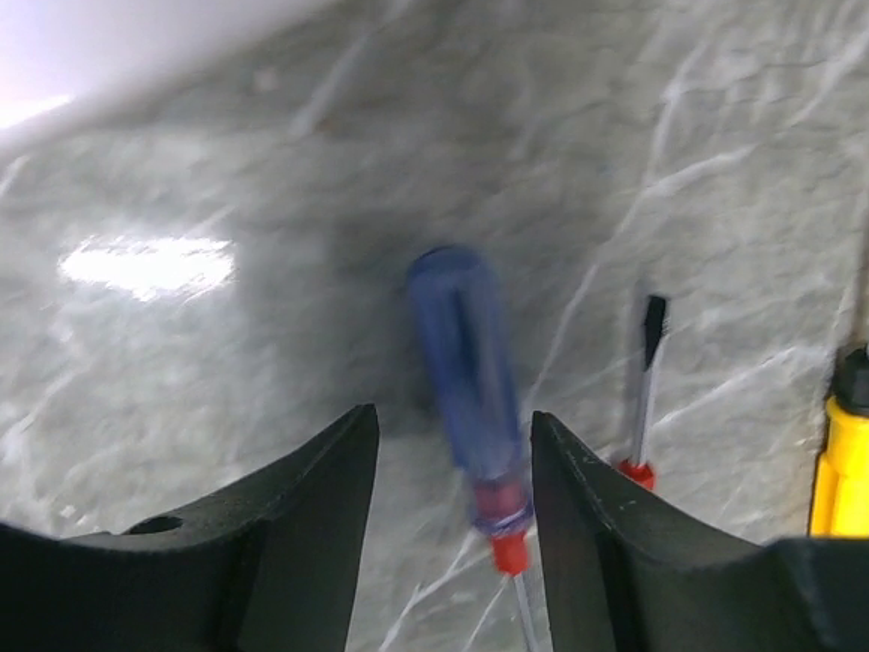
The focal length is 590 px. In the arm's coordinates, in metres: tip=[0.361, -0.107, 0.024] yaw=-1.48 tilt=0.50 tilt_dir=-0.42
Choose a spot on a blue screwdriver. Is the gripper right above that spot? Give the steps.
Blue screwdriver: pixel (454, 296)
Going straight down, the gripper lands at: (452, 417)
Gap right in the picture ≈ 0.001 m
Gap up in the picture ≈ 0.033 m
Picture right, in the arm's axes = (cos(yaw), sin(yaw)) = (cos(-1.48), sin(-1.48)) = (0.091, -0.996)
Picture up, in the arm's axes = (-sin(yaw), cos(yaw)) = (0.996, 0.091)
Move = gap right * picture right + gap up * picture up = 0.001 * (0.091, -0.996) + 0.033 * (0.996, 0.091) = (0.033, 0.002) m
New position = tip + move = (0.361, -0.107) + (0.033, 0.002) = (0.394, -0.105) m
Length of the move = sqrt(0.033^2 + 0.002^2) = 0.033 m
Lined up (within 0.02 m)? 0.033 >= 0.02, so no
